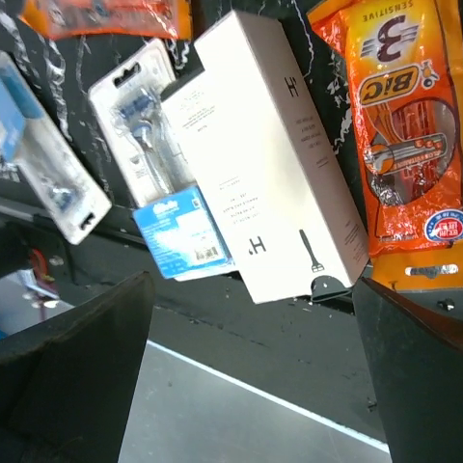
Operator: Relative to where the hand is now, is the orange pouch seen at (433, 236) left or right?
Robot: right
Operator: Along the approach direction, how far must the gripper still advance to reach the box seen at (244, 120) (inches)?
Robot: 4 in
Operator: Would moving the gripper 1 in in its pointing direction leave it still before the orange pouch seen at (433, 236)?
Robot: yes
